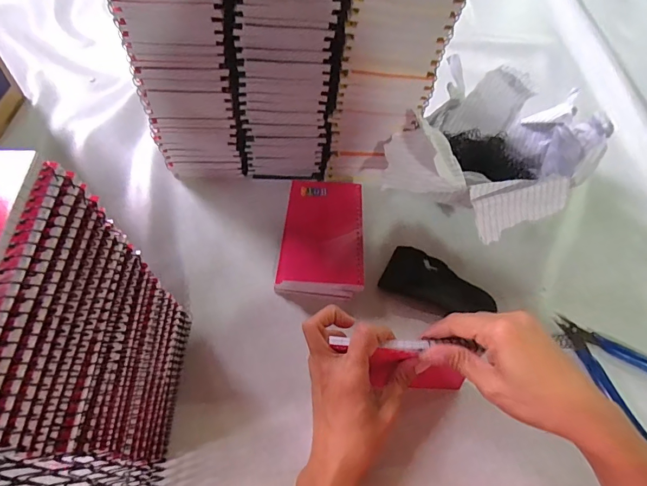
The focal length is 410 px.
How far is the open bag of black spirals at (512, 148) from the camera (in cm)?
48.7
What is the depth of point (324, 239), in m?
0.438
